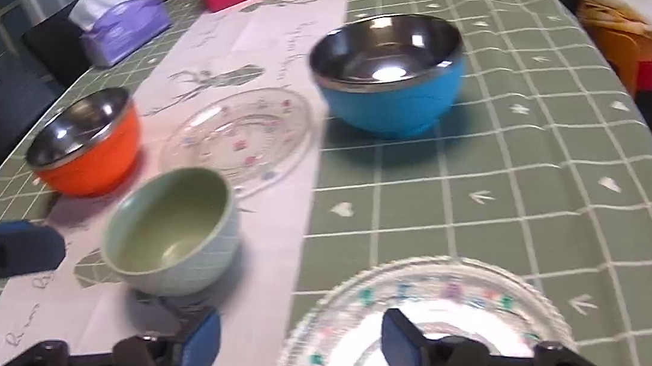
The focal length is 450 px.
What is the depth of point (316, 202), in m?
0.338
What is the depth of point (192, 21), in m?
0.782
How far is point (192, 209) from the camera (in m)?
0.324
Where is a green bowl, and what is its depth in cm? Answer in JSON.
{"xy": [174, 233], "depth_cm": 32.9}
